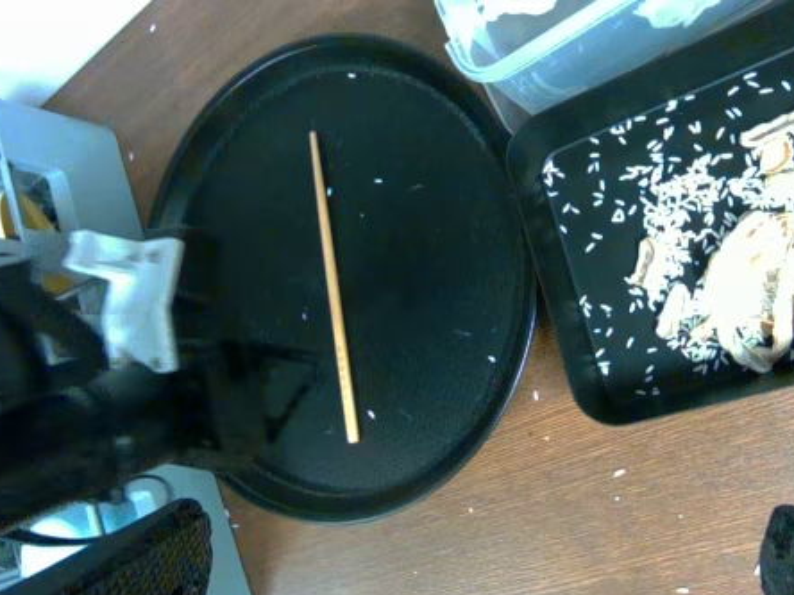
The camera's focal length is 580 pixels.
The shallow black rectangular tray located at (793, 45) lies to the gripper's right.
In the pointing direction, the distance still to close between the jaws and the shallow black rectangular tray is 0.285 m.
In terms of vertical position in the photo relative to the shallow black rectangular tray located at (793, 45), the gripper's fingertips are further down.
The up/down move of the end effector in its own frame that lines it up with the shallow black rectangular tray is 0.078 m up.
